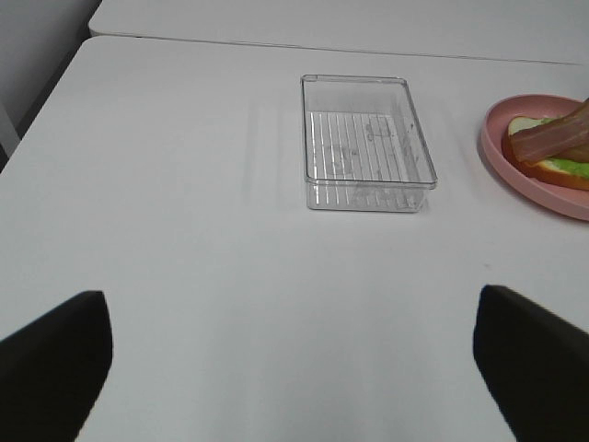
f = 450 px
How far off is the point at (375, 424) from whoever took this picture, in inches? Approximately 13.2 inches.
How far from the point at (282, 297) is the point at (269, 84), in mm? 334 millimetres
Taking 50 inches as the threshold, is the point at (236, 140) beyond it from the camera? Nope
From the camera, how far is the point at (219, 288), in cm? About 40.6 centimetres.
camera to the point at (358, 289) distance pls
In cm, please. 41.5 centimetres or so.
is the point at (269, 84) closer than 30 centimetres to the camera Nope
